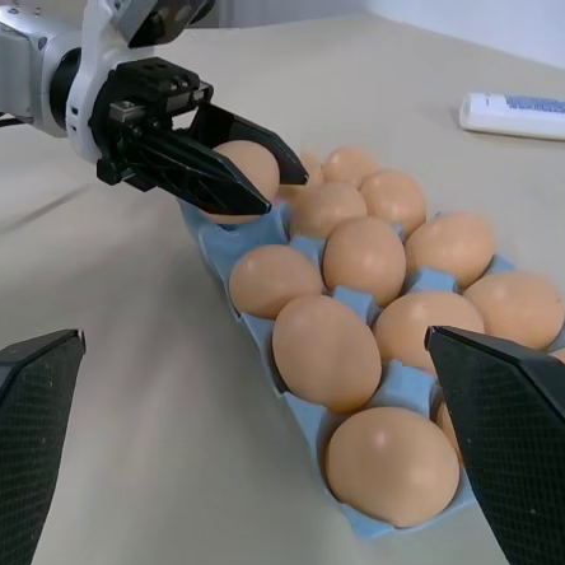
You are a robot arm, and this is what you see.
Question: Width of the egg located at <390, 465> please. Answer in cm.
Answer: 4.5

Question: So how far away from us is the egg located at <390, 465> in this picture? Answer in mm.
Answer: 174

